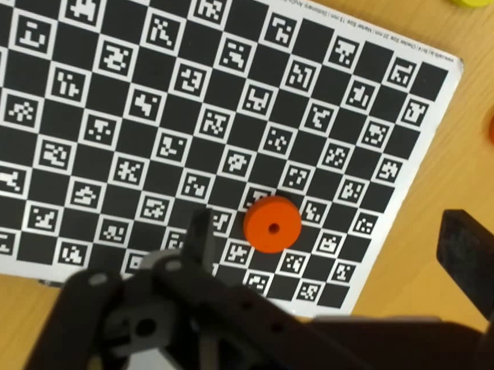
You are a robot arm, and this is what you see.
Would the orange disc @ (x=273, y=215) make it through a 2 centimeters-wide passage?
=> no
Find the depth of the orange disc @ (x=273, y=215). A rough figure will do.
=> 26 centimeters
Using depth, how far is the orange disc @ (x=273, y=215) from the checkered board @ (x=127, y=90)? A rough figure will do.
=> 11 centimeters
